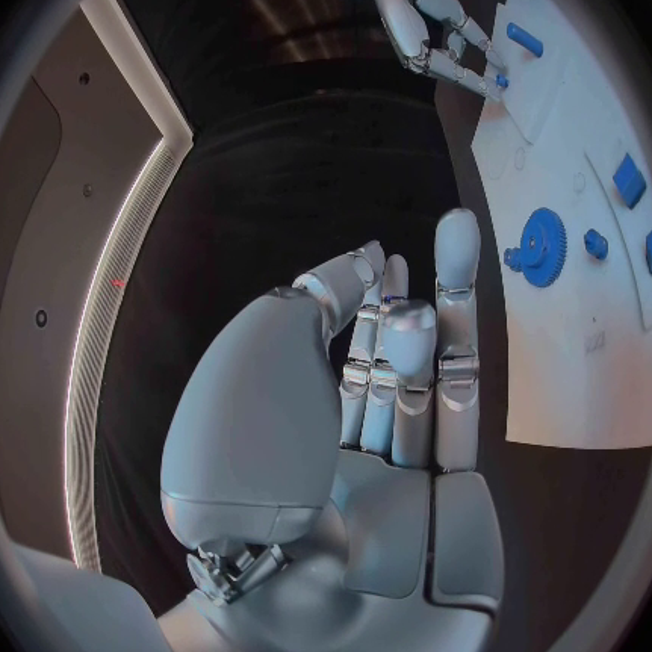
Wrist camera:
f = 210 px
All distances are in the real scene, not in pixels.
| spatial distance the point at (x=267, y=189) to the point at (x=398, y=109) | 70 cm |
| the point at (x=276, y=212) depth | 70 cm |
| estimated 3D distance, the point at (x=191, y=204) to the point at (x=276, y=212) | 58 cm |
